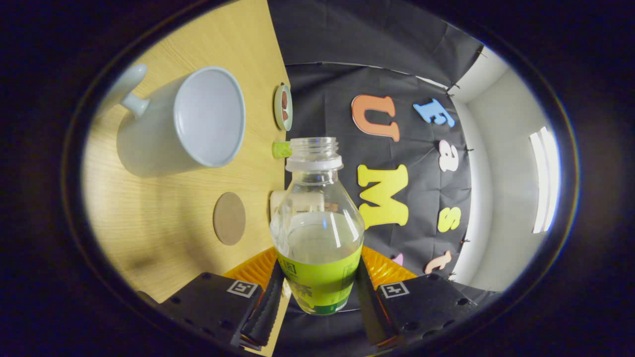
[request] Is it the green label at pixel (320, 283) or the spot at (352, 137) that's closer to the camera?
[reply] green label at pixel (320, 283)
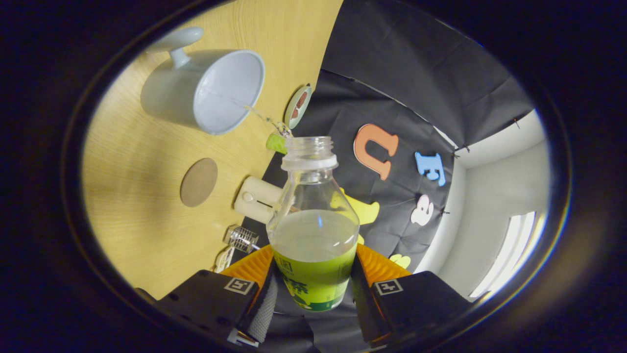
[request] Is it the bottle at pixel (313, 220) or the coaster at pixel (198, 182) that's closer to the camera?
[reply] bottle
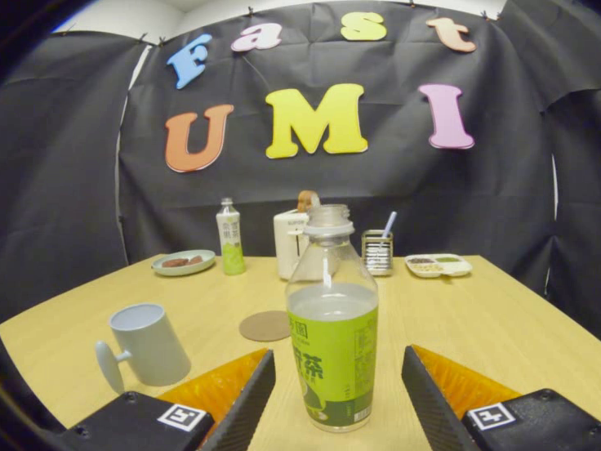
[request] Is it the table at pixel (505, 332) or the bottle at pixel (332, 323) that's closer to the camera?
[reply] bottle
